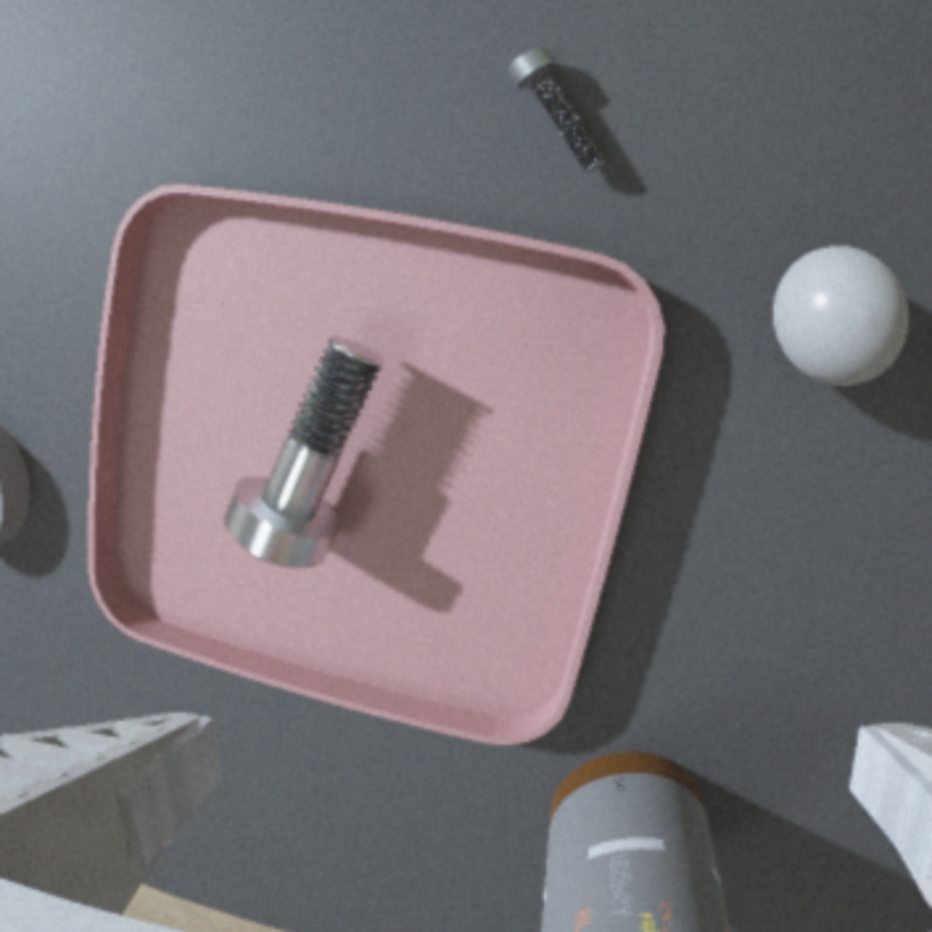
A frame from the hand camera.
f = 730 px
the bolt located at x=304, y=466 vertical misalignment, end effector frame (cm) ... up: 4.0
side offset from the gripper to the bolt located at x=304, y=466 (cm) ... left: 7.2
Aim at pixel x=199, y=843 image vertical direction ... down
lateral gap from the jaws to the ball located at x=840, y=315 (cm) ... right: 8.4
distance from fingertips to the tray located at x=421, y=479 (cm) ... 15.0
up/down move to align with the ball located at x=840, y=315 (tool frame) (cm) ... up: 8.4
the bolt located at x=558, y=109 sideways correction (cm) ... right: 0.6
